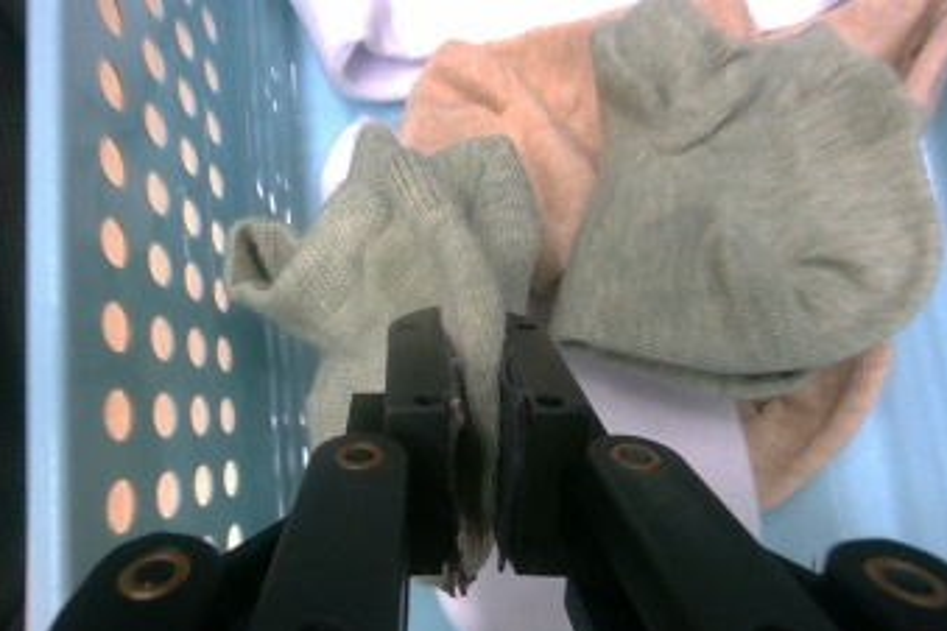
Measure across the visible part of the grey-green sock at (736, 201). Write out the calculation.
Physical size ~ 7.0 cm
Edge pixels: (601, 182), (936, 229)
Size in pixels = sqrt((936 - 601)**2 + (229 - 182)**2) = 338 px
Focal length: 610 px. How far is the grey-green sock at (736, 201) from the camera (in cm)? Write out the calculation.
Depth = focal length * physical size / size in pixels = 610 * 7.0 / 338 = 12.6 cm
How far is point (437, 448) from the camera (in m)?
0.078
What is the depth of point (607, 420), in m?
0.137
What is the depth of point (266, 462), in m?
0.161
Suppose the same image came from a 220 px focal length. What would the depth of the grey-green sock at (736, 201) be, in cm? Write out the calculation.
Depth = focal length * physical size / size in pixels = 220 * 7.0 / 338 = 4.6 cm
